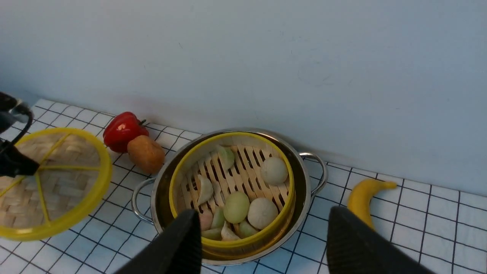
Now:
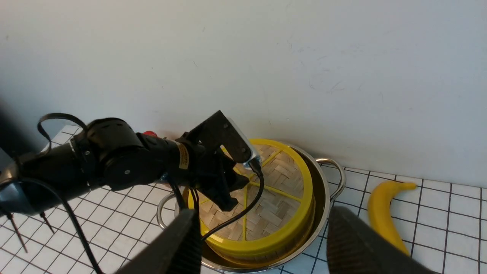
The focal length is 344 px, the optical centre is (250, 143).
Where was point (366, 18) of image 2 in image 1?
[361, 11]
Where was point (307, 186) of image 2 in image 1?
[289, 180]
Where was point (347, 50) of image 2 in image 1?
[339, 44]
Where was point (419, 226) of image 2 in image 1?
[397, 226]
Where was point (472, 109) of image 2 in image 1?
[459, 113]
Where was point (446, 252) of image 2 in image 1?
[422, 253]
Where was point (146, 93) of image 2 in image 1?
[128, 74]
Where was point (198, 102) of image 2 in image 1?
[182, 86]
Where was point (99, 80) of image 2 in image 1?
[78, 56]
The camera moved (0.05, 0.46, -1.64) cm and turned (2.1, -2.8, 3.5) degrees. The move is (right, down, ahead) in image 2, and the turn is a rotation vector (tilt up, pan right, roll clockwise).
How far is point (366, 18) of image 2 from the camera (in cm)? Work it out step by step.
In image 1: (361, 11)
Lens distortion: small
With the camera's turn undone = (361, 11) rotated by (-2.1, 2.8, -3.5) degrees = (370, 16)
Parallax in x = 370 − 366 = 4 px, too small to triangulate
Depth by eye ≈ 47.7 cm
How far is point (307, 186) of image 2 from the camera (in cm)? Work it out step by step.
In image 1: (289, 180)
Lens distortion: small
With the camera's turn undone = (289, 180) rotated by (-2.1, 2.8, -3.5) degrees = (309, 190)
Parallax in y = 190 − 186 = 4 px, too small to triangulate
Depth by eye ≈ 58.6 cm
